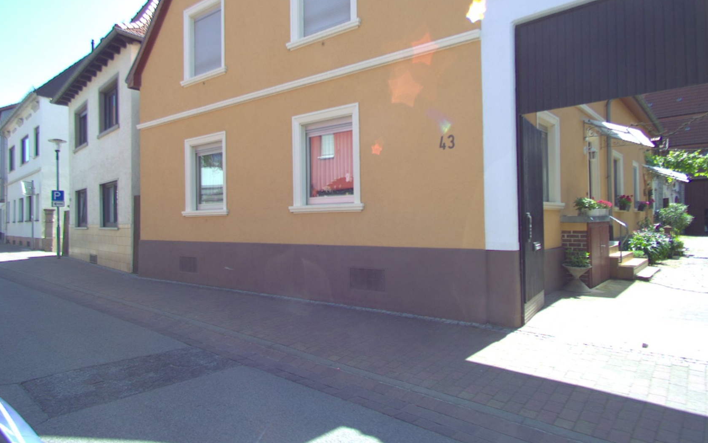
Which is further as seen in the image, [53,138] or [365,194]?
[53,138]

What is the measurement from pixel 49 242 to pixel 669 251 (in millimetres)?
29868

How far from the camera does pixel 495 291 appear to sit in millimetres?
5735

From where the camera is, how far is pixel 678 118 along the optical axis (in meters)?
4.60

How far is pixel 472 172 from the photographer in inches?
235

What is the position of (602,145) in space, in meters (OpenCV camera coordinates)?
(6.56, -1.96, 11.23)

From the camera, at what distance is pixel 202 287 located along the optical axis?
369 inches

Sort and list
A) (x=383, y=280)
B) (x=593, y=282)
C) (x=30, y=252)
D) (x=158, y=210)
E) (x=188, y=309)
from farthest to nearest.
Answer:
(x=30, y=252) > (x=158, y=210) > (x=188, y=309) > (x=593, y=282) > (x=383, y=280)

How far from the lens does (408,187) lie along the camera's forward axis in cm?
653

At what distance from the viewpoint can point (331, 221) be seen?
786cm

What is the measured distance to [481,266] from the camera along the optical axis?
5847mm

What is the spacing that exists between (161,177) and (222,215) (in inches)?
106

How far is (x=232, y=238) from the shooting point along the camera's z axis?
886 centimetres

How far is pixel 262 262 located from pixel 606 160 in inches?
367

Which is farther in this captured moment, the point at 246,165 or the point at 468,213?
the point at 246,165

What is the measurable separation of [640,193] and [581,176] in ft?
28.0

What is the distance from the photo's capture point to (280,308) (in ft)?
26.0

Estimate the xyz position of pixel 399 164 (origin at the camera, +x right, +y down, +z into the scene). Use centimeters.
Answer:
(72, -88, 664)

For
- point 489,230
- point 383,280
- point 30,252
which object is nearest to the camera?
point 489,230

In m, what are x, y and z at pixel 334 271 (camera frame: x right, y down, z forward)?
(-0.34, 0.84, 7.29)

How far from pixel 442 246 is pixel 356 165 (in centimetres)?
224

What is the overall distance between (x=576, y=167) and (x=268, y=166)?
6.69 m

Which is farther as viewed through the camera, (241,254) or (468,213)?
(241,254)
